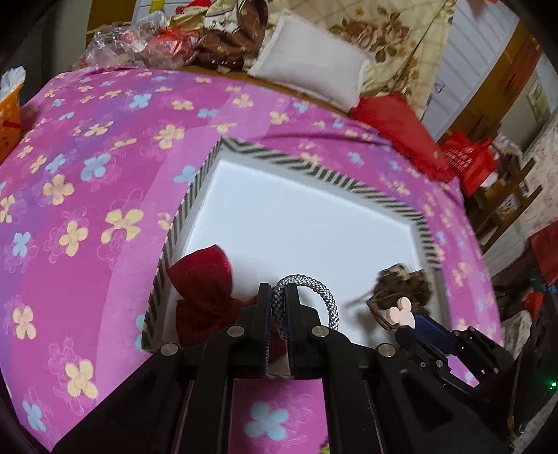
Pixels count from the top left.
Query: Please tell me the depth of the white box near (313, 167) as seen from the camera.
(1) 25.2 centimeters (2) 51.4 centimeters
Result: (1) 25.2 centimeters
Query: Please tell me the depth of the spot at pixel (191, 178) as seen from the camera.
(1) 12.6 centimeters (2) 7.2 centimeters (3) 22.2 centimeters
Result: (3) 22.2 centimeters
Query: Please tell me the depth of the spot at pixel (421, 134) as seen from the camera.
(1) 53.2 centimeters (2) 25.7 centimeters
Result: (1) 53.2 centimeters
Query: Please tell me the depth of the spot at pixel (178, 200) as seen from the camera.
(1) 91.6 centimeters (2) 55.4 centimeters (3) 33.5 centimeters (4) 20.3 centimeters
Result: (4) 20.3 centimeters
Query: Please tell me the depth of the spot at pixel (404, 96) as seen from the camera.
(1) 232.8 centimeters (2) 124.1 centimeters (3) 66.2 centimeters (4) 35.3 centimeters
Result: (3) 66.2 centimeters
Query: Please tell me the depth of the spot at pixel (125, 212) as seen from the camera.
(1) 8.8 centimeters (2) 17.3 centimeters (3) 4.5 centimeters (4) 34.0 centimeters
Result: (2) 17.3 centimeters
